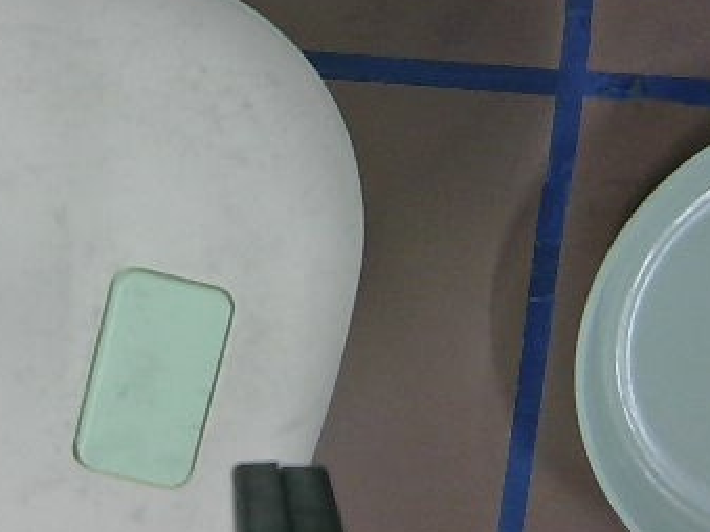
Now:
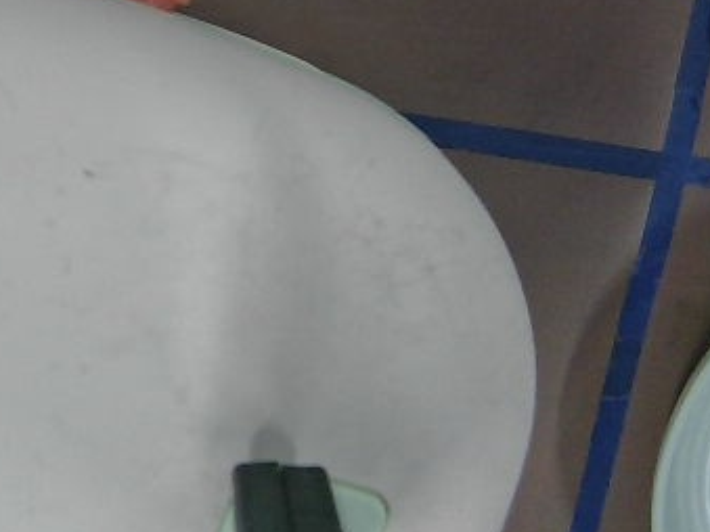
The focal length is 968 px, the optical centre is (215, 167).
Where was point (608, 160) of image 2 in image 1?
[511, 80]
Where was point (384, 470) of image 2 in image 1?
[226, 269]
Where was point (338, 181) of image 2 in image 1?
[169, 40]
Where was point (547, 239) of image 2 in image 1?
[463, 157]
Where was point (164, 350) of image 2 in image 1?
[43, 182]
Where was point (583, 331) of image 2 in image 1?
[504, 239]
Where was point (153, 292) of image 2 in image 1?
[31, 136]
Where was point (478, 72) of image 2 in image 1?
[386, 10]
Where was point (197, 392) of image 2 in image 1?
[72, 214]
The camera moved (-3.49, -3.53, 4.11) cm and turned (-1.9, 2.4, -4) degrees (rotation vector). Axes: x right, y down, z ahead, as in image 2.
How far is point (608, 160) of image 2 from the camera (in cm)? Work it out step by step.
Match in image 1: (511, 80)
Lens distortion: small
Without the rotation = (511, 80) rotated by (1.9, -2.4, 4) degrees = (474, 68)
Parallax in x = 474 - 608 = -134 px
Pixels from centre = 474 - 215 = 259 px
Depth = (focal length * move right - pixels from centre * move ahead) / parallax = (968 * (-3.49) - 259 * 4.11) / (-134) = (-3378.32 - 1064.49) / (-134) = -4442.81 / (-134) = 33.2 cm
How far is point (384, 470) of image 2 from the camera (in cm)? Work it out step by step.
Match in image 1: (226, 269)
Lens distortion: small
Without the rotation = (226, 269) rotated by (1.9, -2.4, 4) degrees = (179, 236)
Parallax in y = 236 - 470 = -234 px
Pixels from centre = 236 - 167 = 69 px
Depth = (focal length * move down - pixels from centre * move ahead) / parallax = (968 * (-3.53) - 69 * 4.11) / (-234) = (-3417.04 - 283.59) / (-234) = -3700.63 / (-234) = 15.8 cm
